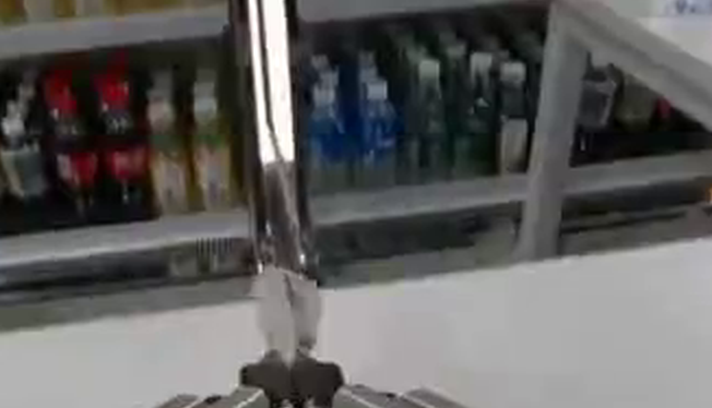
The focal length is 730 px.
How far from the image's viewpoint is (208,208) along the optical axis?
1137 mm

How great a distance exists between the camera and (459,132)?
1177 millimetres

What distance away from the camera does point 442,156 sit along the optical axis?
1.190 m

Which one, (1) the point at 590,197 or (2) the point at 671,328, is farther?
(1) the point at 590,197

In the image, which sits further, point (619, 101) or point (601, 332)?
point (619, 101)

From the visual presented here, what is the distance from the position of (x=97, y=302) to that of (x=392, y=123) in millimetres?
522

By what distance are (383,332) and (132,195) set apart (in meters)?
0.861

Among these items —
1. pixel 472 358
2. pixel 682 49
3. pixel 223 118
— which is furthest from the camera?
pixel 223 118

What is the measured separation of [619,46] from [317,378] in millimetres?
690

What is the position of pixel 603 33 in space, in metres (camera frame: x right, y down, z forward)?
(0.262, -0.182, 0.813)

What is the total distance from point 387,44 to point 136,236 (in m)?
0.522

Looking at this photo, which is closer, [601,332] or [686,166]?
[601,332]

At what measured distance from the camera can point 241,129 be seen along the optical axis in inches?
43.58

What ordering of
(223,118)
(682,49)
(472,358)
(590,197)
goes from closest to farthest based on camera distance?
(472,358)
(682,49)
(223,118)
(590,197)

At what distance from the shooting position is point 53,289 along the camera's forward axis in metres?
1.038

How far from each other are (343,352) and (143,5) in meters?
0.810

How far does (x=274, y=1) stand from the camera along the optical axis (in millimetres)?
919

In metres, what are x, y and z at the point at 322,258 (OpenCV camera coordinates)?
(-0.055, 0.084, 1.116)

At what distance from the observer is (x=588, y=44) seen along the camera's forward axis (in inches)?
33.70

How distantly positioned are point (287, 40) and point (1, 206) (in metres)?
0.519

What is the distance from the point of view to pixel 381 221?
115.3 centimetres

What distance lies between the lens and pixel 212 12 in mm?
995

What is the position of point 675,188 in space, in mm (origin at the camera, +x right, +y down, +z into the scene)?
(517, -24, 1245)
